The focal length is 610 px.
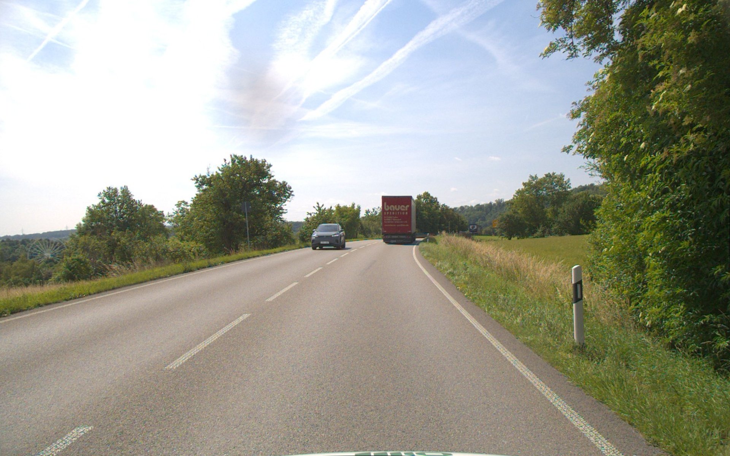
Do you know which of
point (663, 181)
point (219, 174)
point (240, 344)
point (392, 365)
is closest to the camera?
point (392, 365)

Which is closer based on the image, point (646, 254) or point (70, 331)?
point (70, 331)

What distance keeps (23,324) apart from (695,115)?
31.5 feet

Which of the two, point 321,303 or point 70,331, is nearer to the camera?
point 70,331

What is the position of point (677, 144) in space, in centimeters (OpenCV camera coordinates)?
(327, -81, 655)

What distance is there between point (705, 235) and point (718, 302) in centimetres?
91

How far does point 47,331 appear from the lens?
8797mm

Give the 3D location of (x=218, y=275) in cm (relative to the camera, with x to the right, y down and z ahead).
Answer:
(-465, 150, 1870)

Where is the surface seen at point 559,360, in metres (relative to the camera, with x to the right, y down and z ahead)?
(2.16, 1.49, 7.02)

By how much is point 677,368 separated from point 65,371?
618 centimetres

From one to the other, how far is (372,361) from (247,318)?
366 centimetres

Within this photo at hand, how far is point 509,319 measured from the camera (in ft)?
31.7

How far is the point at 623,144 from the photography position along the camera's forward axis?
10016 millimetres

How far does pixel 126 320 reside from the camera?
9.86m

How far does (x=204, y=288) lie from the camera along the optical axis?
48.5ft

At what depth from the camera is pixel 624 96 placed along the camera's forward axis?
9305 mm

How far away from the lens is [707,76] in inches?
241

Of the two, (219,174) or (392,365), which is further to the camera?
(219,174)

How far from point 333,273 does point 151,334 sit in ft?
35.5

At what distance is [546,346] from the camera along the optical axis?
7.65 meters

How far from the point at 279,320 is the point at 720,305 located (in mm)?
6184

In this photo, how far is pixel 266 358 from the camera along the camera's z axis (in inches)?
274

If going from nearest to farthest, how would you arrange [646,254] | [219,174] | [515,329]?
1. [515,329]
2. [646,254]
3. [219,174]
